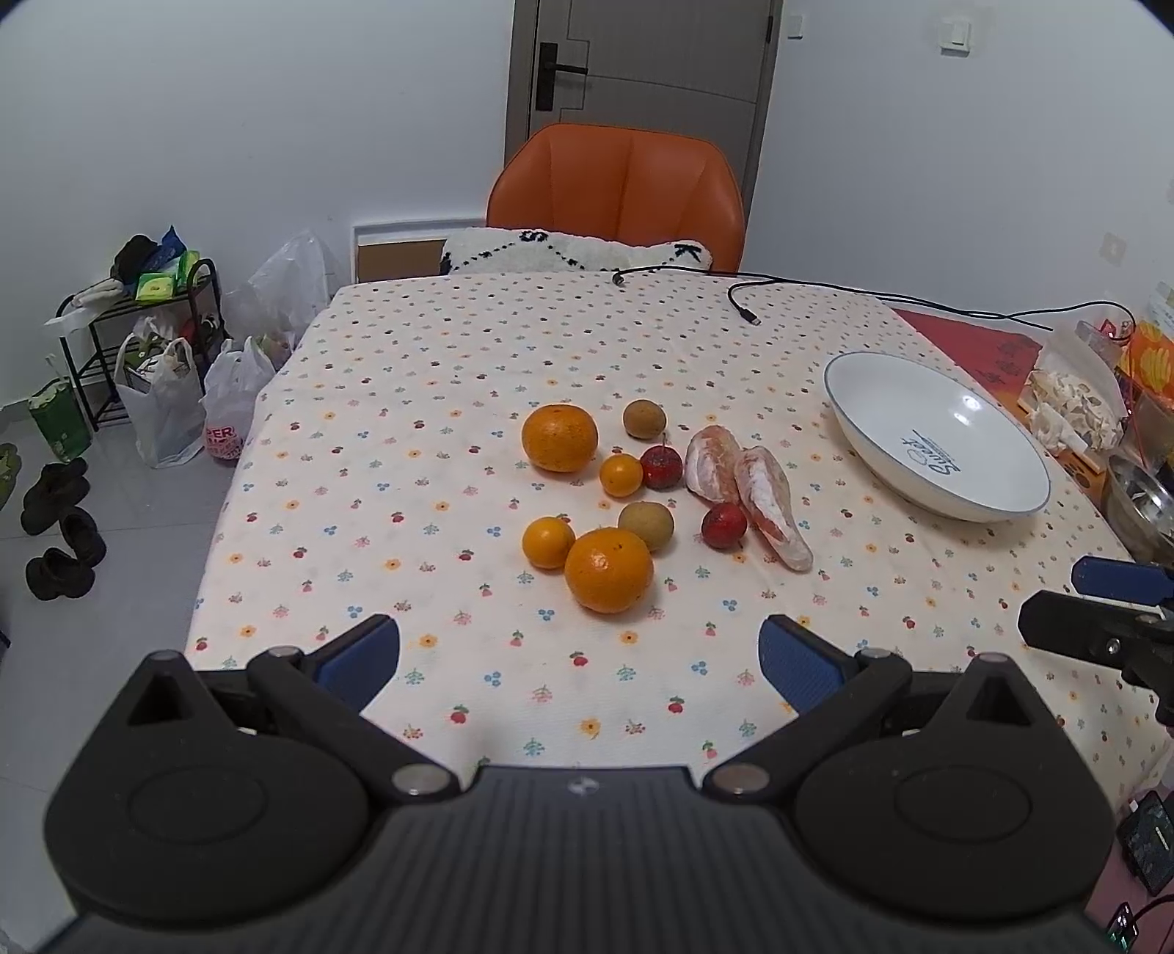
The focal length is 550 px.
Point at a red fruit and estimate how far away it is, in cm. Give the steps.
Position in the image: (723, 525)
Edges: (707, 543), (740, 509)
Span in pixels = √((740 − 707)² + (543 − 509)²) = 47 px
Real span ≈ 2.5 cm
Depth = focal length × real span ÷ span in pixels = 550 × 2.5 ÷ 47 = 29.3 cm
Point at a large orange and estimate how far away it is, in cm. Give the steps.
Position in the image: (609, 561)
Edges: (569, 589), (648, 550)
Span in pixels = √((648 − 569)² + (589 − 550)²) = 88 px
Real span ≈ 3.9 cm
Depth = focal length × real span ÷ span in pixels = 550 × 3.9 ÷ 88 = 24.4 cm
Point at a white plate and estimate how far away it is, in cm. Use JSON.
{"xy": [931, 439], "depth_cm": 38.9}
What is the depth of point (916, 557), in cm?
29.1
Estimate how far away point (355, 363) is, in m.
0.406
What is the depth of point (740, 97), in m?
1.468
